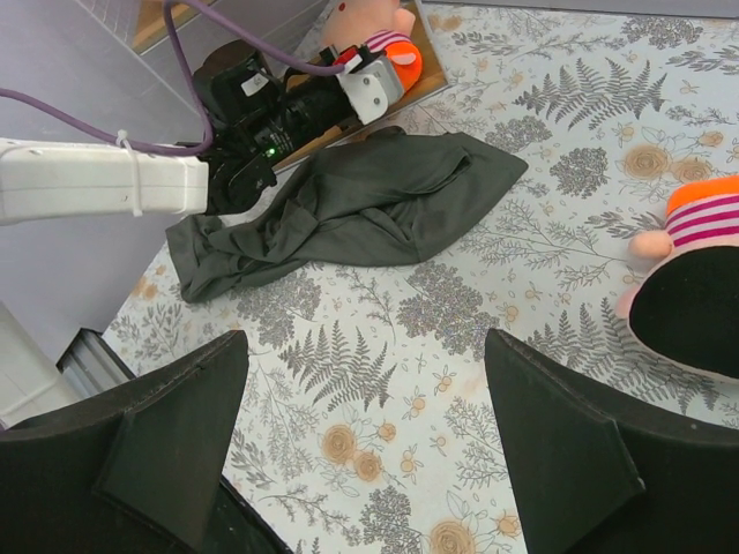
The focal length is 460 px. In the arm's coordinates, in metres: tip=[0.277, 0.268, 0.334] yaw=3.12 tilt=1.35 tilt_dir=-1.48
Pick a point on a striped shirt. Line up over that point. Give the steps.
Striped shirt: at (711, 218)
Where the gripper would land: (523, 443)
Offset right in the picture ≈ 0.171 m
Offset up in the picture ≈ 0.145 m
Picture right, in the arm's axes = (cos(yaw), sin(yaw)) = (cos(3.12), sin(3.12)) = (-1.000, 0.022)
Picture up, in the arm's axes = (-sin(yaw), cos(yaw)) = (-0.022, -1.000)
Move = offset right × picture right + offset up × picture up = 0.171 × (-1.000, 0.022) + 0.145 × (-0.022, -1.000) = (-0.174, -0.141) m
Target = tip + move = (0.277, 0.268) + (-0.174, -0.141) = (0.103, 0.127) m
Length of the move = √((-0.174)² + (-0.141)²) = 0.224 m
Lined up to begin with (within 0.02 m)? 0.224 ≥ 0.02, so no
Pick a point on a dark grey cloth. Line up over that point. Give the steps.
Dark grey cloth: at (390, 199)
Where the gripper would land: (523, 443)
Offset right in the picture ≈ -0.110 m
Offset up in the picture ≈ 0.280 m
Picture right, in the arm's axes = (cos(yaw), sin(yaw)) = (cos(3.12), sin(3.12)) = (-1.000, 0.022)
Picture up, in the arm's axes = (-sin(yaw), cos(yaw)) = (-0.022, -1.000)
Move = offset right × picture right + offset up × picture up = -0.110 × (-1.000, 0.022) + 0.280 × (-0.022, -1.000) = (0.104, -0.282) m
Target = tip + move = (0.277, 0.268) + (0.104, -0.282) = (0.381, -0.014) m
Length of the move = √(0.104² + (-0.282)²) = 0.301 m
Lined up to begin with (within 0.02 m)? 0.301 ≥ 0.02, so no
